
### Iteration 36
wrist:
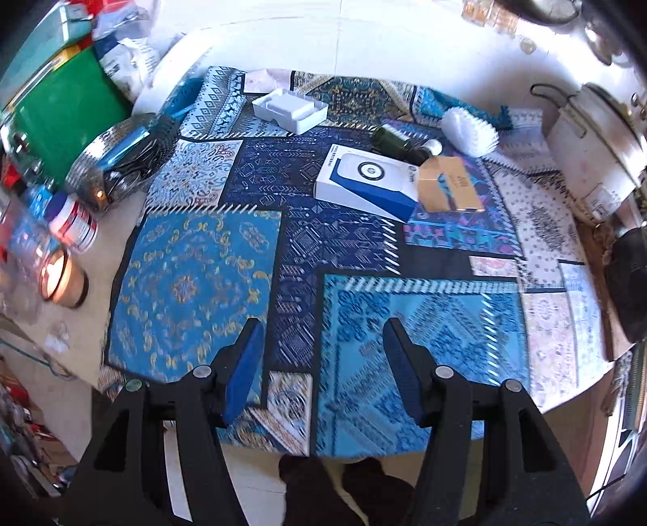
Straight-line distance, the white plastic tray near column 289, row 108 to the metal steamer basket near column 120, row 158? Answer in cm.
About 25.6 cm.

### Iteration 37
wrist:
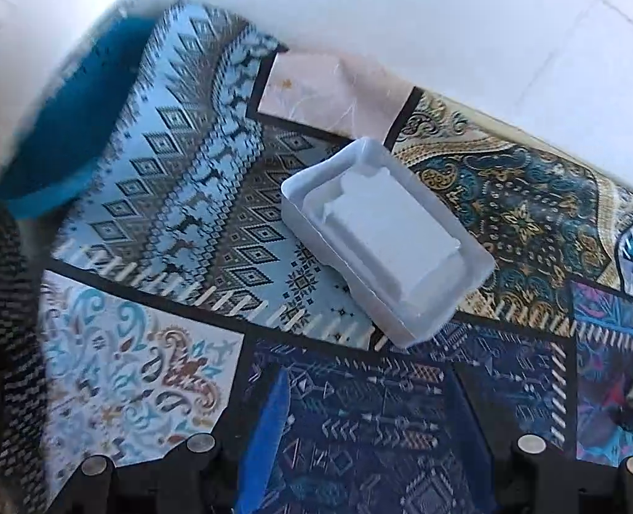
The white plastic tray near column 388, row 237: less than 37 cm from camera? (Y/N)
Y.
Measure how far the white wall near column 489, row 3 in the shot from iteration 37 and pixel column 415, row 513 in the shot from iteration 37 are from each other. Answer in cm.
About 29.1 cm.
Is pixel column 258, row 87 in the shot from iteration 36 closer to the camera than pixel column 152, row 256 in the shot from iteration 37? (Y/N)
N.
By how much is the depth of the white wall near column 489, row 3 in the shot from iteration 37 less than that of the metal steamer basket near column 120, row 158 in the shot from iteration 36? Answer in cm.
4.8 cm.
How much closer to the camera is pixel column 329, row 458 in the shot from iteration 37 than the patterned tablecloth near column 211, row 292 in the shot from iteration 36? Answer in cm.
5.2 cm.
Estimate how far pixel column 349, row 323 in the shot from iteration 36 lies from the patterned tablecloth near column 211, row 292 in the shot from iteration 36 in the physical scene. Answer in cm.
About 13.2 cm.
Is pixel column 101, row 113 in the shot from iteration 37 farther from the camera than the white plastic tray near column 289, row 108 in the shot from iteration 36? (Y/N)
N.
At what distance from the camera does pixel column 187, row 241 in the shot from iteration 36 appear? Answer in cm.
About 24.5 cm.
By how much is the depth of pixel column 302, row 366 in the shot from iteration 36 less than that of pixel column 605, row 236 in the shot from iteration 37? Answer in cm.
7.2 cm.
